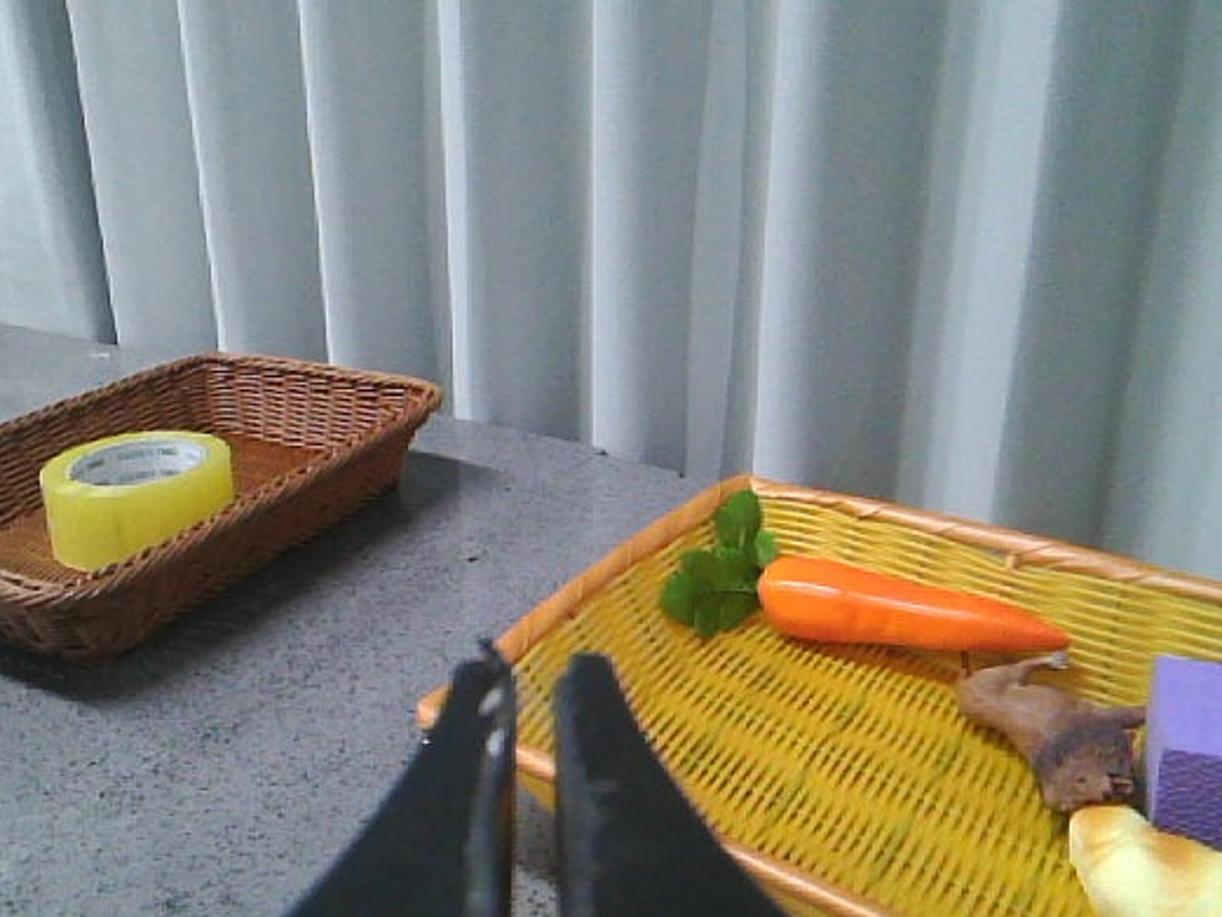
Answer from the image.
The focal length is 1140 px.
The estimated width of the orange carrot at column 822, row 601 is 3 centimeters.
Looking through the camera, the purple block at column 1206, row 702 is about 44 centimeters away.
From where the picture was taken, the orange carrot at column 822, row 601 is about 57 centimeters away.
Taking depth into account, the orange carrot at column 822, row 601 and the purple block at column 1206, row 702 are 17 centimeters apart.
